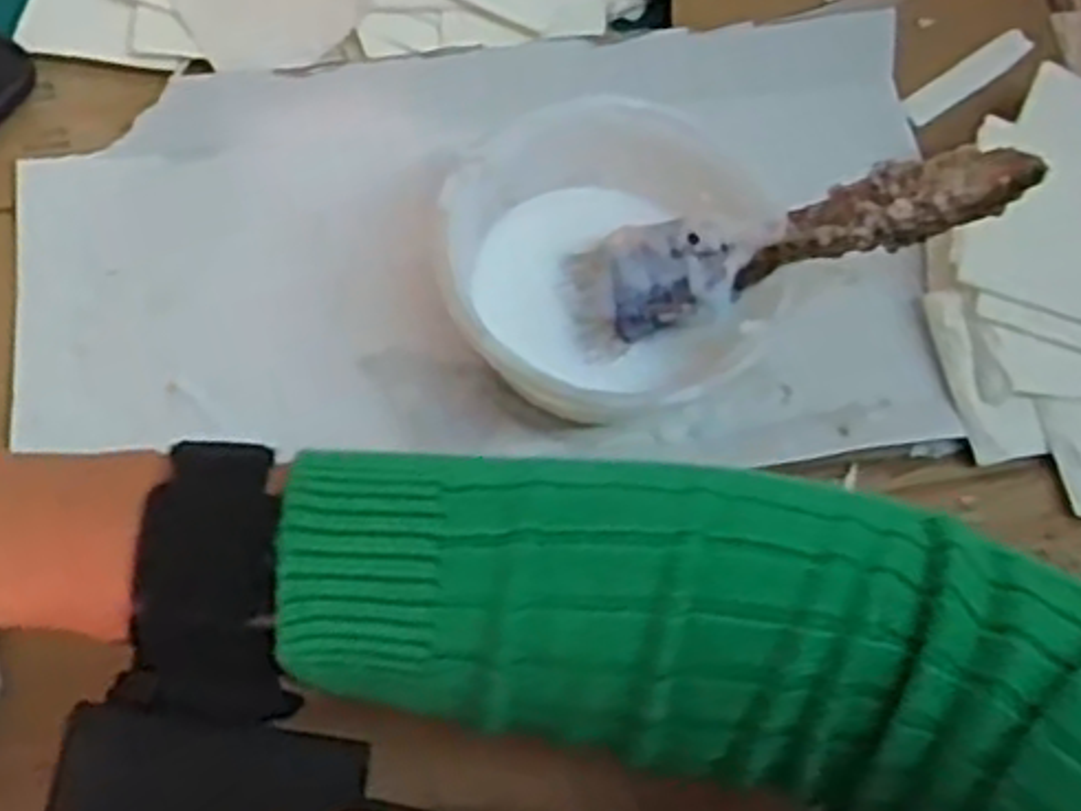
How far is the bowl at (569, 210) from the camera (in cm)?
42.6
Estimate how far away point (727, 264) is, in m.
0.39
